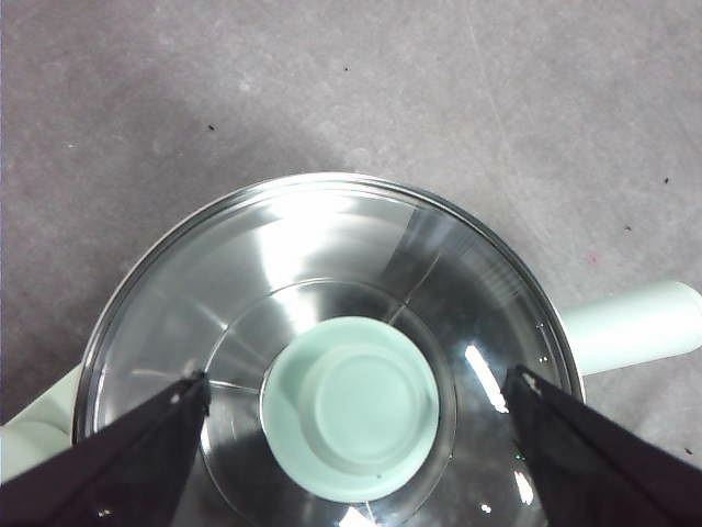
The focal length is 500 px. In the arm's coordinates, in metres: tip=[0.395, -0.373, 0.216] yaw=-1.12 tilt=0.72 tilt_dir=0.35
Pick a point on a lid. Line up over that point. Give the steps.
Lid: pixel (289, 255)
Going straight down, the gripper lands at: (363, 383)
Offset right in the picture ≈ -0.023 m
Offset up in the picture ≈ 0.052 m
Picture right, in the arm's axes = (cos(yaw), sin(yaw)) = (cos(-1.12), sin(-1.12)) = (0.436, -0.900)
Picture up, in the arm's axes = (-sin(yaw), cos(yaw)) = (0.900, 0.436)
Move = offset right × picture right + offset up × picture up = -0.023 × (0.436, -0.900) + 0.052 × (0.900, 0.436) = (0.037, 0.043) m
Target = tip + move = (0.395, -0.373) + (0.037, 0.043) = (0.432, -0.330) m
Distance to move = √(0.037² + 0.043²) = 0.057 m
Lined up before moving (within 0.02 m)? 0.057 ≥ 0.02, so no
